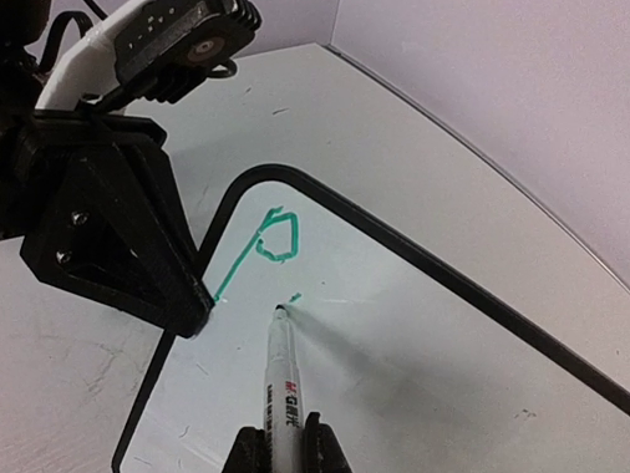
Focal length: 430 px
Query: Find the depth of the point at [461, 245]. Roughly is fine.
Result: The distance between the lens and the point at [461, 245] is 0.43 m.
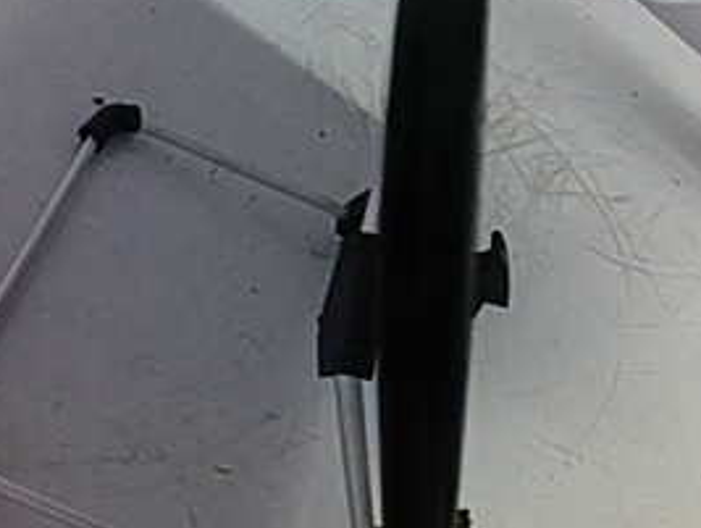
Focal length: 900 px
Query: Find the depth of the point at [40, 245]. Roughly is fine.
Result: The distance between the lens and the point at [40, 245] is 0.28 m.
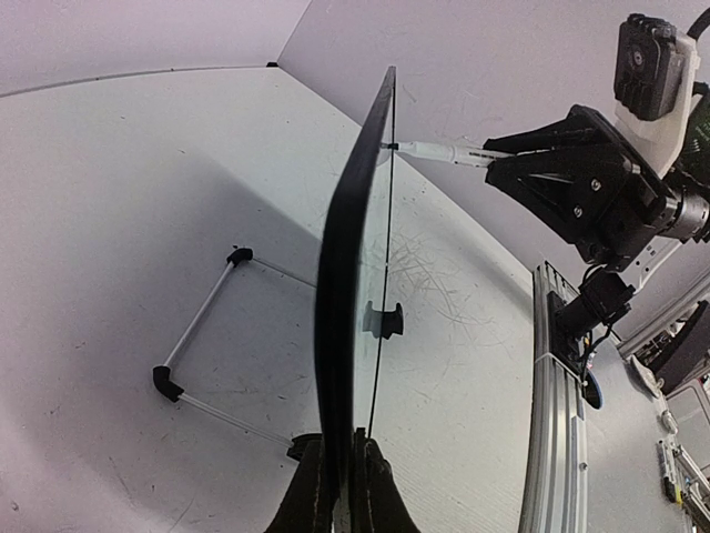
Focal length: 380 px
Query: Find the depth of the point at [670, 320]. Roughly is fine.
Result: The distance between the lens and the point at [670, 320] is 0.64 m.
